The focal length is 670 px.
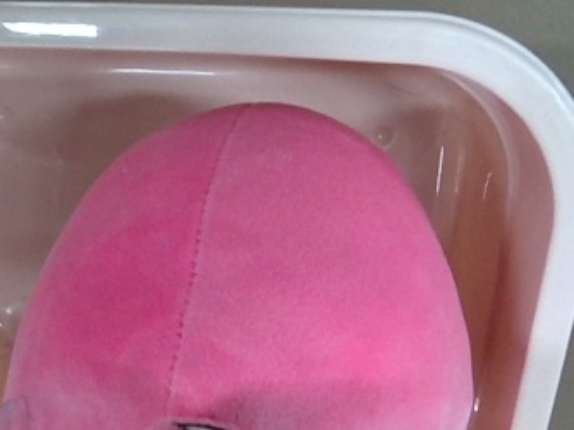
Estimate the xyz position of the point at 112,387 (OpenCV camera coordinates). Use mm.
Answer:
(-44, 43, 161)

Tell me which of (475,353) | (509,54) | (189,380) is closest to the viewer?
(189,380)

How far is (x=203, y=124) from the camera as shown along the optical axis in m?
0.215

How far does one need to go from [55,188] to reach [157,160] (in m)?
0.187

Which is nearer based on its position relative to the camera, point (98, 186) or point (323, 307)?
point (323, 307)

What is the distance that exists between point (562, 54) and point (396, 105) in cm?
7.7

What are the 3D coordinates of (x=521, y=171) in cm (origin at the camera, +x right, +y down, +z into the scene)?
(7.2, -1.3, 21.1)

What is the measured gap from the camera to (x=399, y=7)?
1.053 feet

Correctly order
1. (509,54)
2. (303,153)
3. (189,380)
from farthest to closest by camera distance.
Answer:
(303,153), (509,54), (189,380)

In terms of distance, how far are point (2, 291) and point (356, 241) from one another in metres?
0.282

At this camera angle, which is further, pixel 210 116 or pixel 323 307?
pixel 210 116

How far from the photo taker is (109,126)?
35.6 centimetres

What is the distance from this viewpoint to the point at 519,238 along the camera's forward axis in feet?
0.755

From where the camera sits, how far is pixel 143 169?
0.208 meters

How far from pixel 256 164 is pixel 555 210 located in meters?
0.086

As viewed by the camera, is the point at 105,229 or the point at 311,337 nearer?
the point at 311,337

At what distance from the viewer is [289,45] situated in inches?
7.57

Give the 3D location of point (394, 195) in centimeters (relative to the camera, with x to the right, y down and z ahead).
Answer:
(3.3, -0.6, 21.1)

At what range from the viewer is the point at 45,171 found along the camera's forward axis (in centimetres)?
36.8

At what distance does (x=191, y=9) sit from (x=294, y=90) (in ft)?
0.479

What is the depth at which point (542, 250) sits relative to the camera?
0.204 metres

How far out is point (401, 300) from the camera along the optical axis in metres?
0.186

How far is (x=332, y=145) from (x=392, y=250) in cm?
4.1
